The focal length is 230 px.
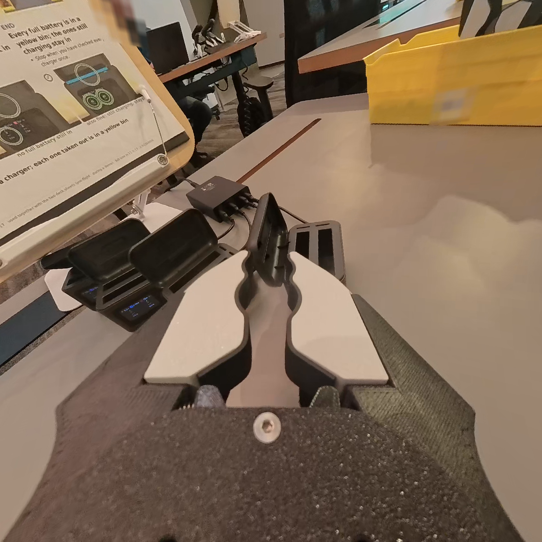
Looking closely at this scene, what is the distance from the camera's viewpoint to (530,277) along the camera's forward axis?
0.580ft

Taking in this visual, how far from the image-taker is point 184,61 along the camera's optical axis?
5.789ft

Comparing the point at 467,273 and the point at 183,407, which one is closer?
the point at 183,407

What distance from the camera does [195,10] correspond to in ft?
16.36

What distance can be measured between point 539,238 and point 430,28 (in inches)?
20.92

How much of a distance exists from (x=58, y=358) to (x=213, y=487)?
31.6 cm

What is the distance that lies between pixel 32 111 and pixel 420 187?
432 millimetres

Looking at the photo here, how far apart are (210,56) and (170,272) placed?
189.8 cm

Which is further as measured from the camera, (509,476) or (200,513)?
(509,476)

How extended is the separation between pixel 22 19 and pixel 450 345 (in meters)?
0.48

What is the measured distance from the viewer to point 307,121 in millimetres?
559

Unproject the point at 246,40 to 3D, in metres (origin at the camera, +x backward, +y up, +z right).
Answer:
(-1.569, 1.590, -0.172)

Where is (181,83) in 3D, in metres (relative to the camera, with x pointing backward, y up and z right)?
(-1.485, 1.226, -0.585)

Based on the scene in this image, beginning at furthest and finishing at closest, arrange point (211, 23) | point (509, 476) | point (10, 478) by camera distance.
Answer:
point (211, 23) → point (10, 478) → point (509, 476)

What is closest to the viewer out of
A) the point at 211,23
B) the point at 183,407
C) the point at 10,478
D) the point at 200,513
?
the point at 200,513

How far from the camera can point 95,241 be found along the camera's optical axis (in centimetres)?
23.0

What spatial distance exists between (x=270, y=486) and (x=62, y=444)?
4.5cm

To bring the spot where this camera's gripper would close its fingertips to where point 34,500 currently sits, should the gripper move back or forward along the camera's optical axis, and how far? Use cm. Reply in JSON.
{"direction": "back", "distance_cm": 10.1}

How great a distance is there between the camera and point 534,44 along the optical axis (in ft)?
0.83

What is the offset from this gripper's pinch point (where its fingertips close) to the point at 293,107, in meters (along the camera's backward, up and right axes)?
(-0.538, 0.481, 0.069)

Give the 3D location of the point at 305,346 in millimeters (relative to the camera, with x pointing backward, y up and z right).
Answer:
(-72, -24, 11)

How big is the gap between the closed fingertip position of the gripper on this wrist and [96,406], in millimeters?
106

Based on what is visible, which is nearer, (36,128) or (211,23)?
(36,128)

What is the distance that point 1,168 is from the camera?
0.21m

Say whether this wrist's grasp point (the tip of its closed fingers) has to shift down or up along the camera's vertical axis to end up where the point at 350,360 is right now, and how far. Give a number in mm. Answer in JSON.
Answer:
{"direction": "down", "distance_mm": 36}

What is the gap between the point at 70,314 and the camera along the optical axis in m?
0.30

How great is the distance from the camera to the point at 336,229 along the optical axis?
0.649 ft
